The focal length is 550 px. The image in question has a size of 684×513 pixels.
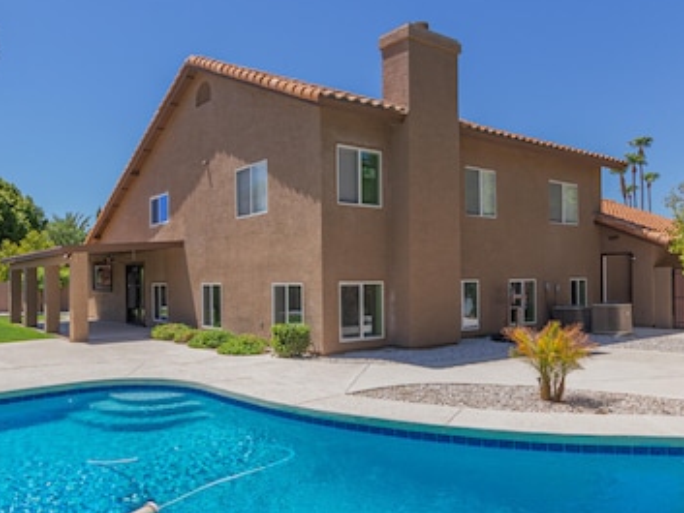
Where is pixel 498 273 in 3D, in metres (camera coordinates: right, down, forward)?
(5.36, 0.60, 19.14)

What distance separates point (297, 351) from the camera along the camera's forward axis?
14.9m

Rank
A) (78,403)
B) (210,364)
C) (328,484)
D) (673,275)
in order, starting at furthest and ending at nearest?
(673,275) → (210,364) → (78,403) → (328,484)

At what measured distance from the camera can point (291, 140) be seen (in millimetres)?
15719

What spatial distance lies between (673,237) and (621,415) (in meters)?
14.4

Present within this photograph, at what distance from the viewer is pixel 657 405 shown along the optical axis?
9.26 m

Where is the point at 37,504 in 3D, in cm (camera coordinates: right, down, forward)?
(-356, 290, 630)

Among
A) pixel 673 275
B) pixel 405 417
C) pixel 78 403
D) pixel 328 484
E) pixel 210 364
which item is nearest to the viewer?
pixel 328 484

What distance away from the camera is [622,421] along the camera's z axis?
26.8 ft

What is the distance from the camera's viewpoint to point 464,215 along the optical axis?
60.0 ft

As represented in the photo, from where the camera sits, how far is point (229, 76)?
17755 mm

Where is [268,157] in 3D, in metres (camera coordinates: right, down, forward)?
(-2.22, -2.95, 16.60)

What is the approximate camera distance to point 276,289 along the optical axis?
1642 cm

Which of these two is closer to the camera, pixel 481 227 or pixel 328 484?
pixel 328 484

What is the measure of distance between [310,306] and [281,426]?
20.2ft

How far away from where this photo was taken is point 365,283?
1582 cm

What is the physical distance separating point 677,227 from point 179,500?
734 inches

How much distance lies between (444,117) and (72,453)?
13.2m

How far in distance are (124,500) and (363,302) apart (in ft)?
33.0

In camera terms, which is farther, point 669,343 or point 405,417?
point 669,343

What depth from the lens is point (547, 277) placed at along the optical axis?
68.2 ft

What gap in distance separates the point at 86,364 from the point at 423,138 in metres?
11.0

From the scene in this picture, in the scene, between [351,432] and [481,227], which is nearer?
[351,432]
